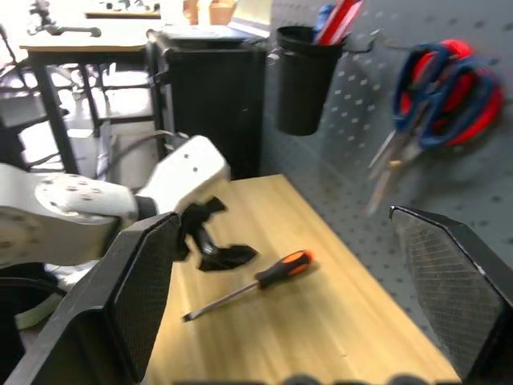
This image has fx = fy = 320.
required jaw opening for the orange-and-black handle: 2.3 centimetres.
